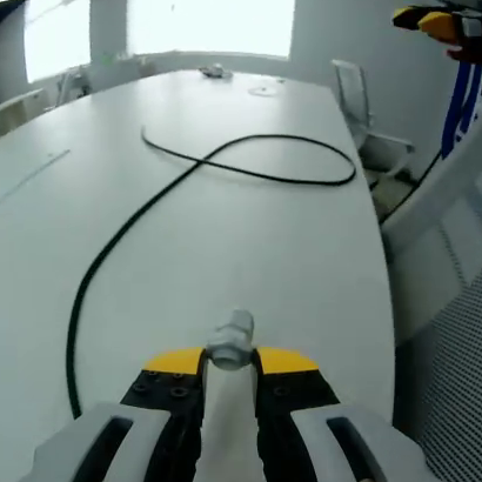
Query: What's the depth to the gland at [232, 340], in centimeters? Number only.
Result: 11
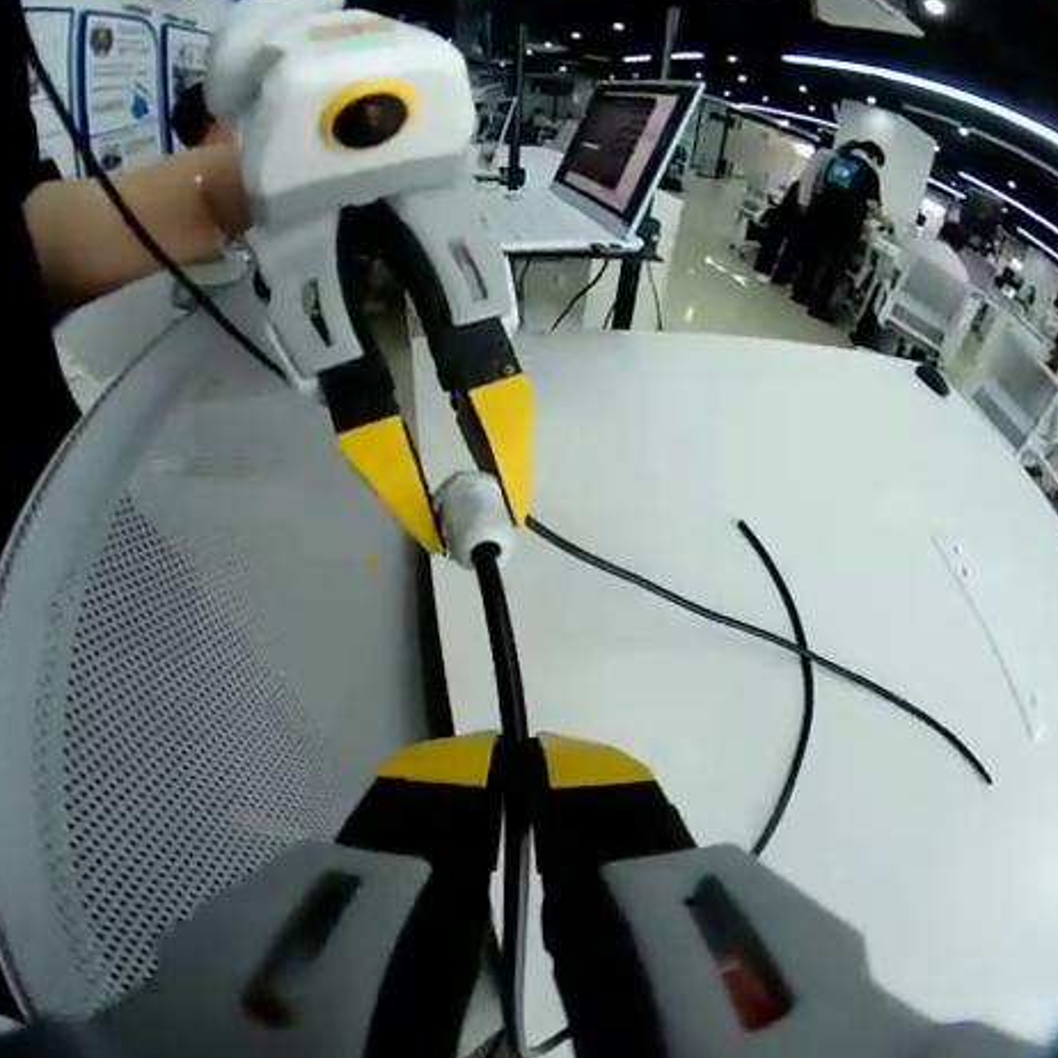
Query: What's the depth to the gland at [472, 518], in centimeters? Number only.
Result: 14
